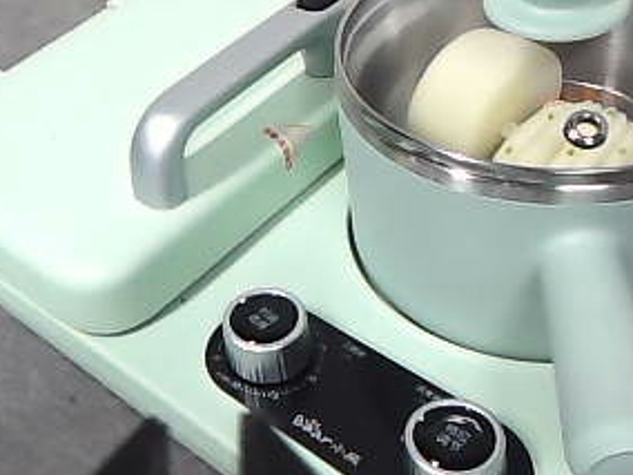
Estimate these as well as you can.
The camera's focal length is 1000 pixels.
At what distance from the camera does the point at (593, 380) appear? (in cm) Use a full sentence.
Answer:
The camera is separated from the point at (593, 380) by 29.9 cm.
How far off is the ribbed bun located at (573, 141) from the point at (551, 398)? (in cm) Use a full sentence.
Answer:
distance from the point at (551, 398) to the ribbed bun located at (573, 141) is roughly 9.1 cm
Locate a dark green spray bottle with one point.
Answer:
There isn't a dark green spray bottle in this view.
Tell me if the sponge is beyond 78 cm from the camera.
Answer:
I don't see any sponge in this image.
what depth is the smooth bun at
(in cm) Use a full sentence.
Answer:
The smooth bun is at a depth of 39.6 cm.
